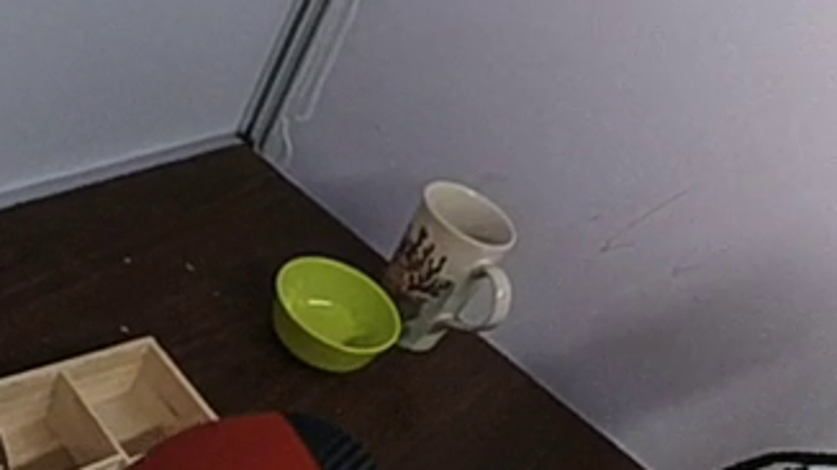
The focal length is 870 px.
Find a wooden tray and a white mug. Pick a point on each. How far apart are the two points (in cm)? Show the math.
Wooden tray: at (83, 417), depth ~ 52.2 cm
White mug: at (442, 278), depth ~ 74.5 cm
Gap in the image plane ~ 26.4 cm
Depth gap = 74.5 - 52.2 = 22.3 cm
Total distance = sqrt(gap in the image plane**2 + depth gap**2) = sqrt(26.4**2 + 22.3**2) = 34.6 cm
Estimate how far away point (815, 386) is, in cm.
73.8
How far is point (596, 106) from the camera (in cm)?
82.6
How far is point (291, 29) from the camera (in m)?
0.980
